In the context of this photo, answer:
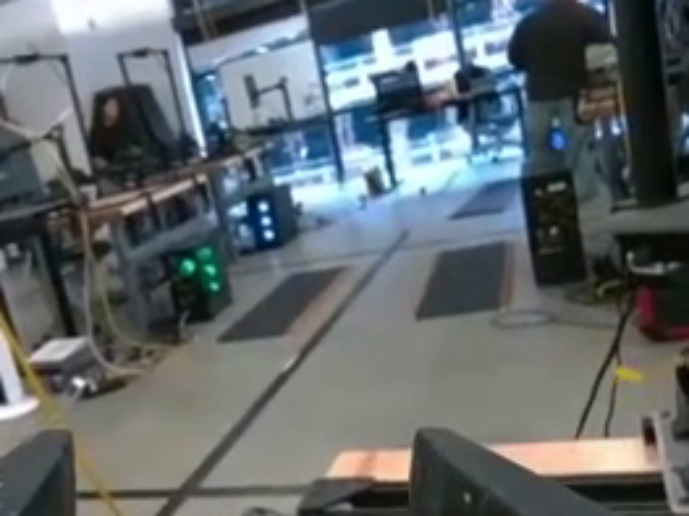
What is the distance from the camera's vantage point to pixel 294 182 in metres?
6.426

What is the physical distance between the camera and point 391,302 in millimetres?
4846

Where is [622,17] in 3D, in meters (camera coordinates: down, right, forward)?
(-0.280, 0.315, 1.116)

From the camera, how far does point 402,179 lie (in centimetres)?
647.2

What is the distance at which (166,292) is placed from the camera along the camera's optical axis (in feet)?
17.142

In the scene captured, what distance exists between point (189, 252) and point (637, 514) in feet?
15.707

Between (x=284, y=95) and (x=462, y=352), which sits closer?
(x=462, y=352)

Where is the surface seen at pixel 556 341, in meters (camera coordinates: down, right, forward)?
(0.361, 0.855, 3.787)

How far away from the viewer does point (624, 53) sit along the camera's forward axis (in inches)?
44.22

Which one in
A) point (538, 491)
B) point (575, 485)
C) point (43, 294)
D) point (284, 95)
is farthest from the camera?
point (284, 95)

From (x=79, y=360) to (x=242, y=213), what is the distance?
85.87 inches

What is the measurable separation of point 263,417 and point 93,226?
6.095 feet

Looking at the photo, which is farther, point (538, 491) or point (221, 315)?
point (221, 315)

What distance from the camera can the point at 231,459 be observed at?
313.7 centimetres

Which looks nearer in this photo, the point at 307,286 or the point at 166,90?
the point at 307,286

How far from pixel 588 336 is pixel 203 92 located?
11.890 feet

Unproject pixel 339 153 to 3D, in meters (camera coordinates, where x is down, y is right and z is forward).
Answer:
(-0.747, -0.077, 6.349)

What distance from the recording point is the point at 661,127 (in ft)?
3.698

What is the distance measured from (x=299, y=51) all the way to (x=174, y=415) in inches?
132.47

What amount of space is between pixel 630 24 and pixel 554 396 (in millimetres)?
2283

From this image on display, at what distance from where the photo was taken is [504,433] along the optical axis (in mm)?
2982

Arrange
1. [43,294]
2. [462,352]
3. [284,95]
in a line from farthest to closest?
[284,95]
[43,294]
[462,352]

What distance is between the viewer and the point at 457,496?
0.094 metres
